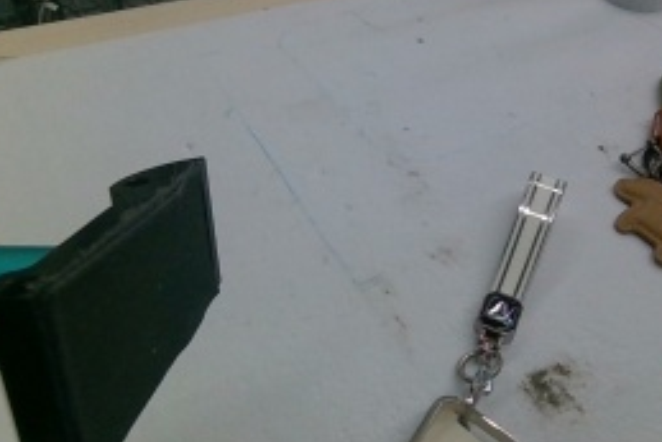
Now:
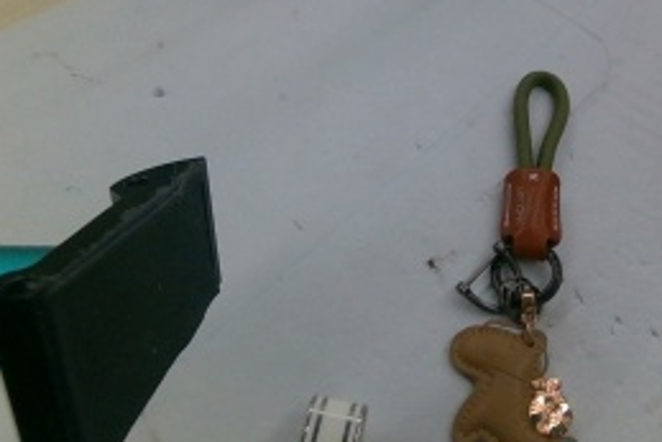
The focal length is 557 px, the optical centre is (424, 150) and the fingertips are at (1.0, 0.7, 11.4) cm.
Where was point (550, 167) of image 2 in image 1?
out of view
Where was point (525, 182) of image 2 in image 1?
out of view
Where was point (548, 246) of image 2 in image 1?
out of view
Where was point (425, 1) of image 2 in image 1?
[596, 26]
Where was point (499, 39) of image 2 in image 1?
[650, 52]
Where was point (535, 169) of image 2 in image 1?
out of view
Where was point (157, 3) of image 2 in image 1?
[415, 0]
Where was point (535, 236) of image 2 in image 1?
out of view
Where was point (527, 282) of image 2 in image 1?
out of view
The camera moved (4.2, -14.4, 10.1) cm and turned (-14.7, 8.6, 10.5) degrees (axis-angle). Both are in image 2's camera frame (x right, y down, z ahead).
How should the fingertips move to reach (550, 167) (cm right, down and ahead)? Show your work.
Same point in image 1: out of view, so can't triangulate
Depth by eye ≈ 24.6 cm
Right of the camera = (x - centre x) · depth / focal length = (550 - 424) · 24.6 / 557 = 5.6 cm
Down from the camera = (y - centre y) · depth / focal length = (167 - 150) · 24.6 / 557 = 0.8 cm
From the fingertips = (right, down, depth) - fingertips = (5.6, 0.8, 24.6) - (1.0, 0.7, 11.4) = (4.6, 0.1, 13.2) cm
Would closing now pinch that exact spot? no
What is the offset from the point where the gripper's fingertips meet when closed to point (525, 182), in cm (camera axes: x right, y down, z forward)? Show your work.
Same point in image 1: out of view, so can't triangulate
Depth by eye ≈ 23.3 cm
Right of the camera = (x - centre x) · depth / focal length = (525 - 424) · 23.3 / 557 = 4.2 cm
Down from the camera = (y - centre y) · depth / focal length = (182 - 150) · 23.3 / 557 = 1.3 cm
From the fingertips = (right, down, depth) - fingertips = (4.2, 1.3, 23.3) - (1.0, 0.7, 11.4) = (3.2, 0.6, 11.9) cm
Would closing now pinch that exact spot? no
